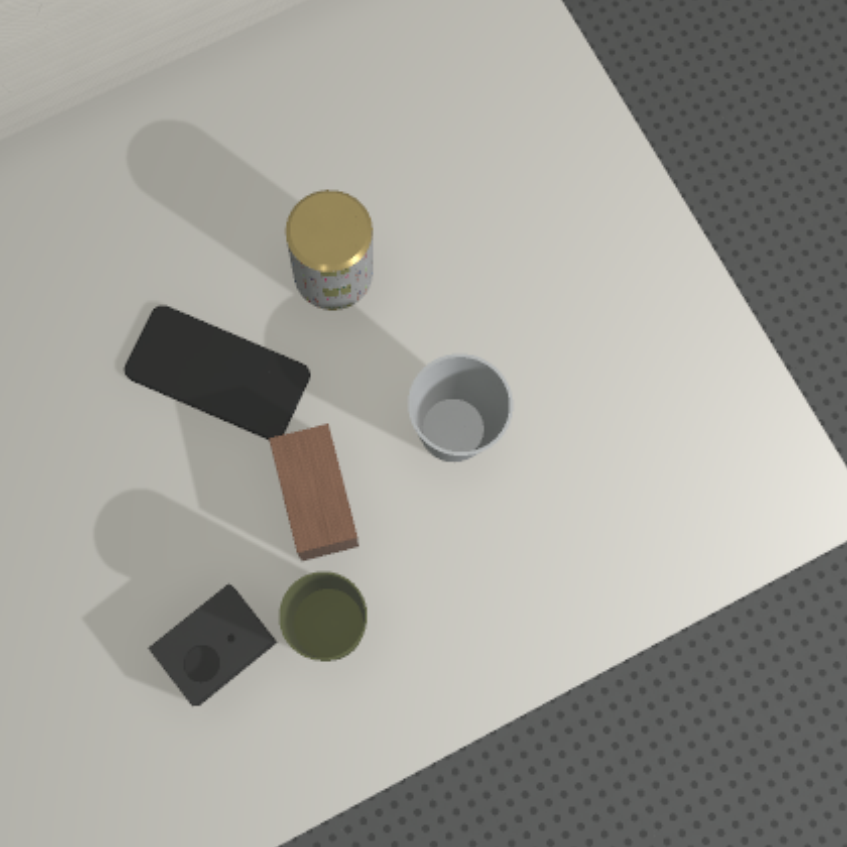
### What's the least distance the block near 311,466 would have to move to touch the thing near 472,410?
~69 mm

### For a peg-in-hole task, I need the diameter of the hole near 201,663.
~31 mm

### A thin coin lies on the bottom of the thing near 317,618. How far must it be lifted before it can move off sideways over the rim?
~109 mm

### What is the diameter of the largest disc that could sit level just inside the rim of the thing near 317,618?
~66 mm

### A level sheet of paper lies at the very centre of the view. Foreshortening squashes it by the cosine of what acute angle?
~13 degrees

